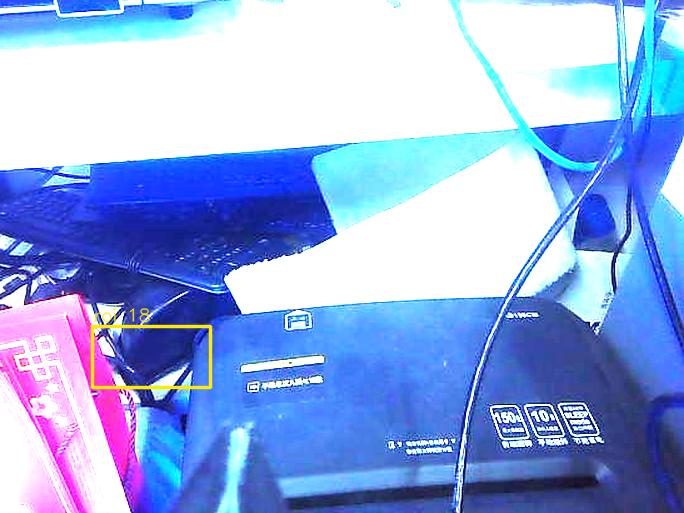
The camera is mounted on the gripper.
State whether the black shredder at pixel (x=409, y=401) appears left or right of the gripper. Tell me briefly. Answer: I'd say right.
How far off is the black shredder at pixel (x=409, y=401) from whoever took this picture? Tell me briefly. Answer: It's 415 mm away.
